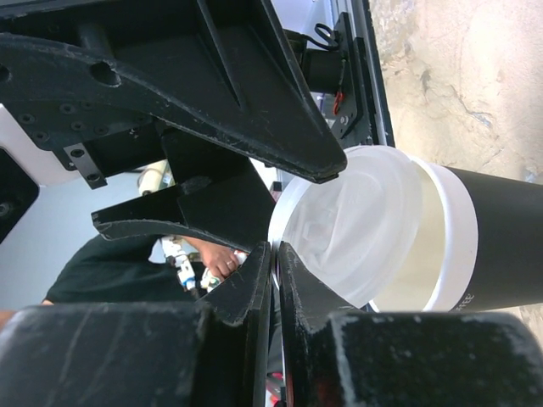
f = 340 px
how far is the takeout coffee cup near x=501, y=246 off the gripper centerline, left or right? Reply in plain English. Estimate: 101 millimetres right.
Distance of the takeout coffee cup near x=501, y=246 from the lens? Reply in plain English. The camera is 147 millimetres from the takeout coffee cup near x=501, y=246.
